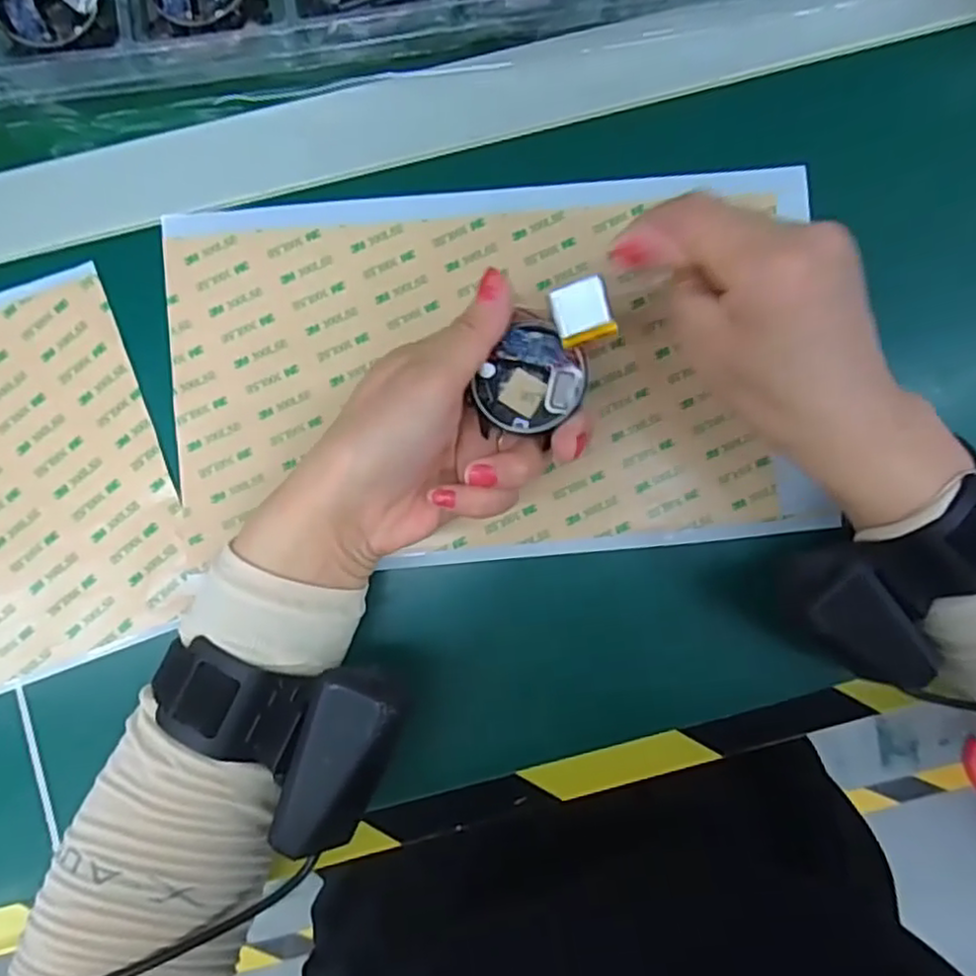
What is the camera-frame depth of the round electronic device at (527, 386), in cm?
26.4
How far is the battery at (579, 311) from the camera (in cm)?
24.9
